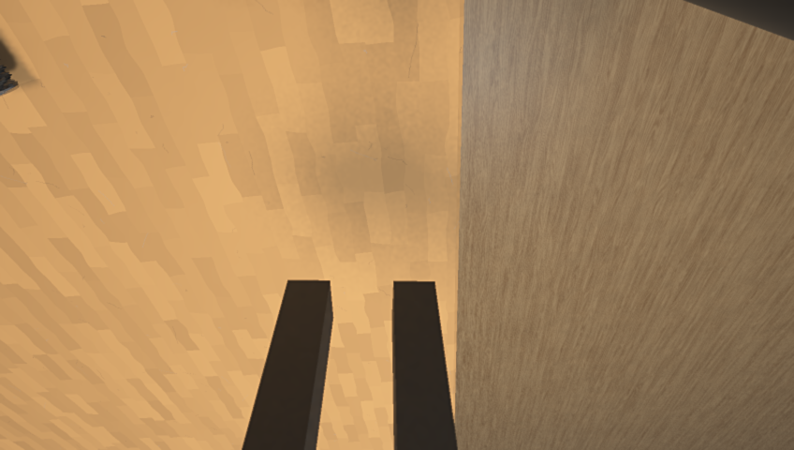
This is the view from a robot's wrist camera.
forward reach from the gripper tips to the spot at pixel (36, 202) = 11 centimeters.
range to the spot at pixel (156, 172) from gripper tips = 16 centimeters.
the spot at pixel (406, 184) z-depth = 22 centimeters.
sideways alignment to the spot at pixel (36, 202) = 19 centimeters left.
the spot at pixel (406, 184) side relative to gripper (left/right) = Right.
